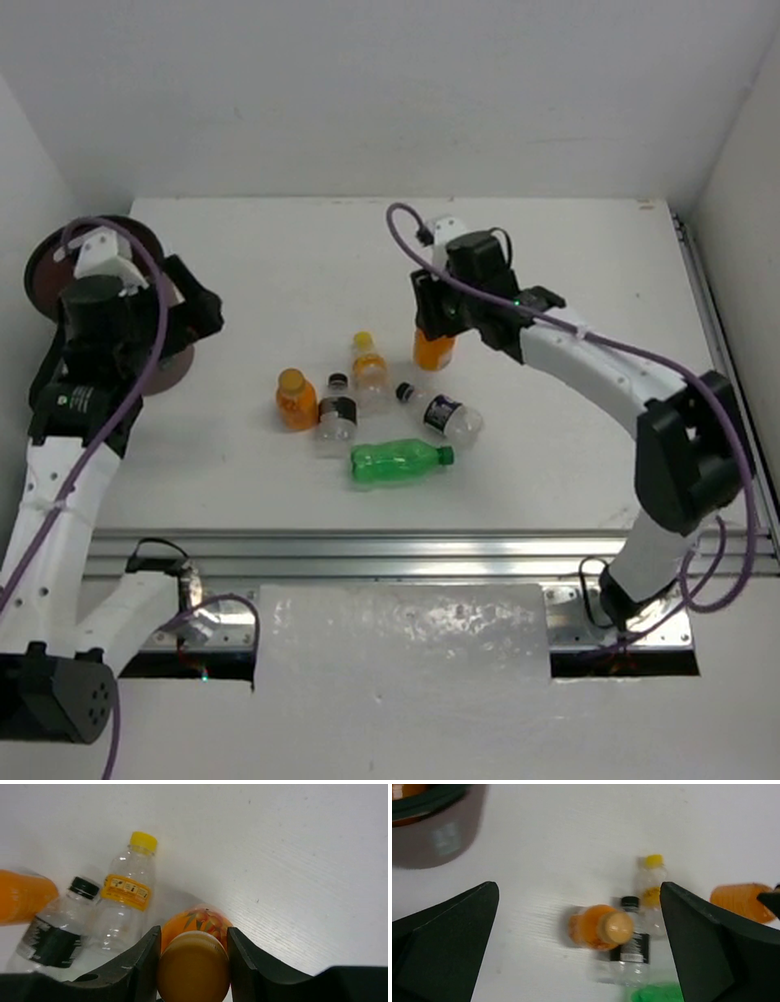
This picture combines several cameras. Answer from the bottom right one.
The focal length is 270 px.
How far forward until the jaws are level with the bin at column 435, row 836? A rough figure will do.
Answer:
Approximately 9 centimeters.
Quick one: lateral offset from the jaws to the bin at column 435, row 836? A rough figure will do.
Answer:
Left: 13 centimeters.
